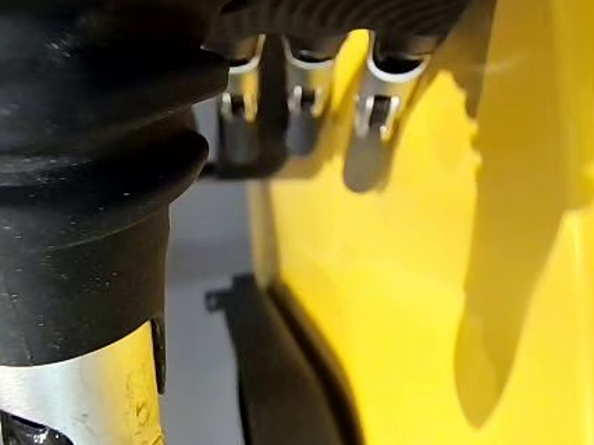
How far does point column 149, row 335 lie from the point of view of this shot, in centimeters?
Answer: 7.6 cm.
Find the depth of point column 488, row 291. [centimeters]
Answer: 13.4 cm.
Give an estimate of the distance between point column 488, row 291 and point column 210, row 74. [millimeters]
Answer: 109 mm.
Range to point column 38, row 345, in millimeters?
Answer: 62 mm.
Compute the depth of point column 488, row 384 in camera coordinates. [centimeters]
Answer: 14.1 cm.
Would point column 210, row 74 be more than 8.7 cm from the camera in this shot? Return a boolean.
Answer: False
